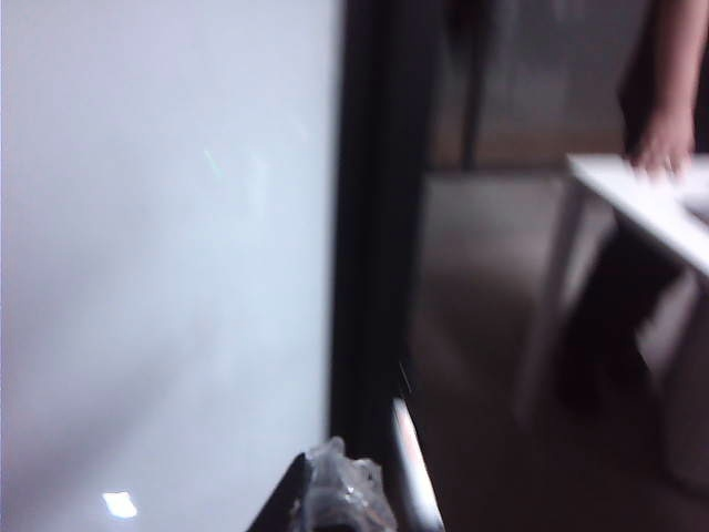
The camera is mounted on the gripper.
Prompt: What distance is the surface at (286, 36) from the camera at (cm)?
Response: 18.5 centimetres

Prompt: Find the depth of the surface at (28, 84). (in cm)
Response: 18.0 centimetres

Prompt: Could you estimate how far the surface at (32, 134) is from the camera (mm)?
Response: 187 millimetres

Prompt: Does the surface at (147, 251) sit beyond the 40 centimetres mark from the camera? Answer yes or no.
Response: No

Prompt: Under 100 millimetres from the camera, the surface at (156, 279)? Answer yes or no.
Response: No

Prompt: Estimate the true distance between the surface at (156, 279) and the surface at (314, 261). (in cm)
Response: 6.9 centimetres

